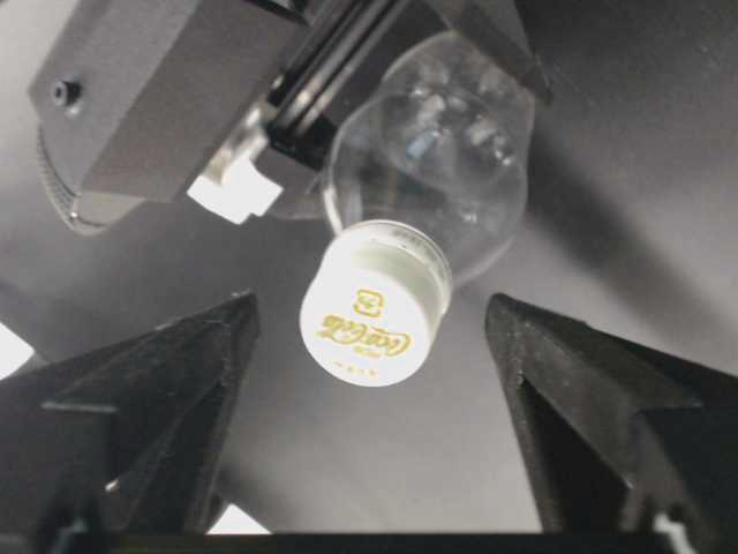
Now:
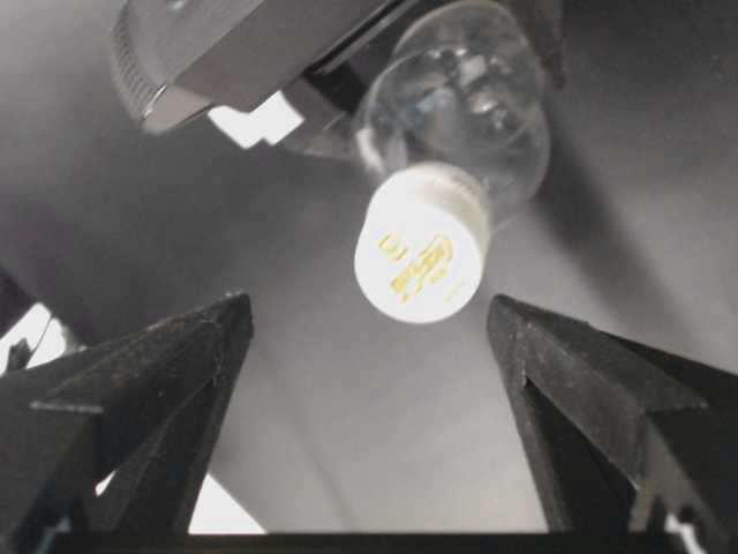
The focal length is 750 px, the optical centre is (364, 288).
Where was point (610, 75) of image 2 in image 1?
[597, 85]
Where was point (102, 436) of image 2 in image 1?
on the gripper
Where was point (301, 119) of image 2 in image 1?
[281, 188]
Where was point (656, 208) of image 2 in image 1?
[673, 212]
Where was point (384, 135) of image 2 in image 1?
[344, 193]
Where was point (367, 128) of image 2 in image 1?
[330, 188]
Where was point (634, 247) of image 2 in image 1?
[659, 255]
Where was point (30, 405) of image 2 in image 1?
on the gripper
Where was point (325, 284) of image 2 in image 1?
hidden
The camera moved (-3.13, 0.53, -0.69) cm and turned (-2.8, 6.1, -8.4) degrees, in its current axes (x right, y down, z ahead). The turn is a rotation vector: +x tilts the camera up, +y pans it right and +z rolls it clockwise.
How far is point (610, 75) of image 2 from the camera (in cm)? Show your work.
Match in image 1: (597, 85)
Lens distortion: small
With the camera's turn undone = (597, 85) rotated by (2.8, -6.1, 8.4) degrees = (544, 82)
Disparity in x = 544 − 610 = -66 px
Pixels from centre = 544 − 364 = 180 px
Depth = (focal length × move right − pixels from centre × move ahead) / disparity = (750 × (-3.13) − 180 × (-0.69)) / (-66) = (-2347.5 − (-124.2)) / (-66) = -2223.3 / (-66) = 33.7 cm
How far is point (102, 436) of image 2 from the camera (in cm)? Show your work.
Match in image 1: it moves with the camera, so can't triangulate
Depth by eye ≈ 9.5 cm
